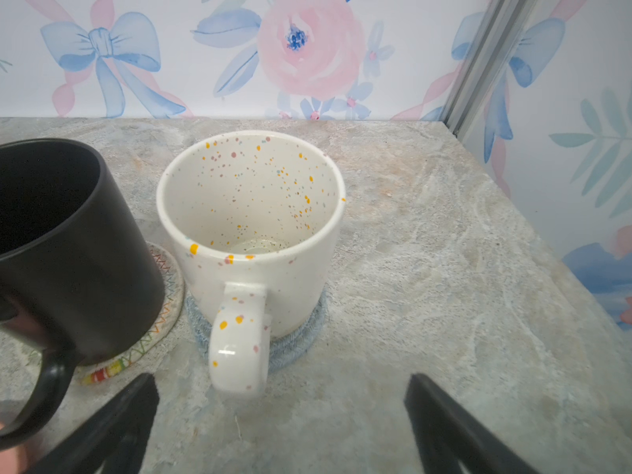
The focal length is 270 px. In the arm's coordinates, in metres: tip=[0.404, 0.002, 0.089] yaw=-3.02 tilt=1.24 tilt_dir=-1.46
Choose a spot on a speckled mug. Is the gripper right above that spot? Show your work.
Speckled mug: pixel (252, 230)
Spot straight below the gripper: (282, 435)
Gap right in the picture: about -0.026 m
Gap up in the picture: about 0.115 m
Picture right, in the arm's axes = (cos(yaw), sin(yaw)) = (cos(-3.02), sin(-3.02)) = (-0.993, -0.121)
Picture up, in the arm's axes = (-sin(yaw), cos(yaw)) = (0.121, -0.993)
Move = gap right * picture right + gap up * picture up = -0.026 * (-0.993, -0.121) + 0.115 * (0.121, -0.993) = (0.040, -0.111) m
New position = tip + move = (0.404, 0.002) + (0.040, -0.111) = (0.444, -0.109) m
Length of the move = sqrt(0.040^2 + (-0.111)^2) = 0.118 m
Lined up (within 0.02 m)? 0.118 >= 0.02, so no
